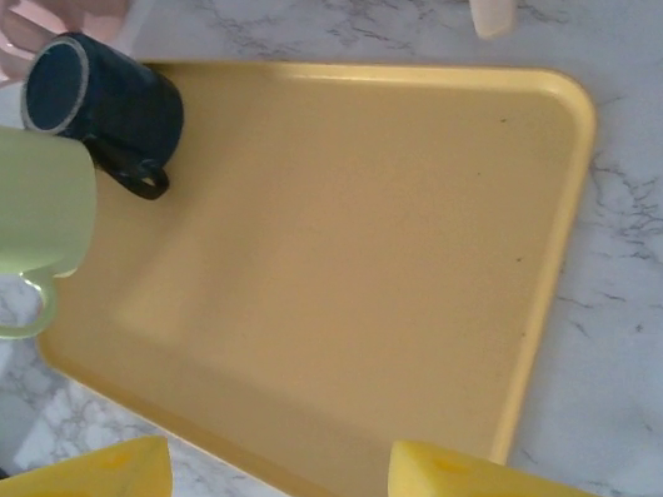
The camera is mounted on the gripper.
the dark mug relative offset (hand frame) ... Left by 12.8 cm, up by 4.5 cm, forward by 26.8 cm
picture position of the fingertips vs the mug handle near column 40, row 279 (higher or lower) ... Lower
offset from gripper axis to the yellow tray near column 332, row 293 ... Right by 3.2 cm, down by 7.0 cm
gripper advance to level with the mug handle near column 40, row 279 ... 17.7 cm
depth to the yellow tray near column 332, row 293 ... 31.1 cm
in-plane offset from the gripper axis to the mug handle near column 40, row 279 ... Left by 13.5 cm, down by 4.7 cm
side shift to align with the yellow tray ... Right by 3.2 cm
